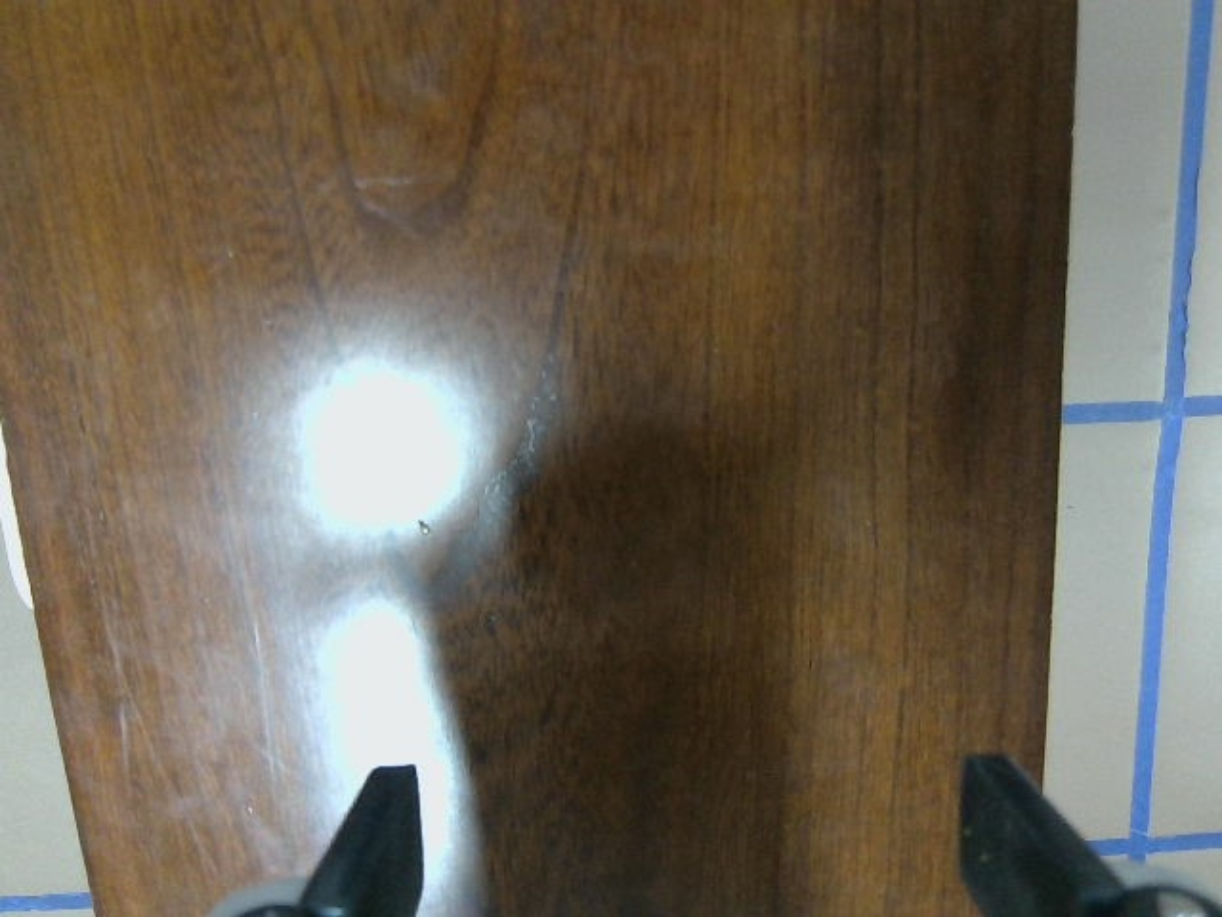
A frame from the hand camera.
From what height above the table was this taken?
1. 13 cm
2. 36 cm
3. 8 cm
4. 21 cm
4.
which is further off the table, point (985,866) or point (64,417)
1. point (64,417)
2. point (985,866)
2.
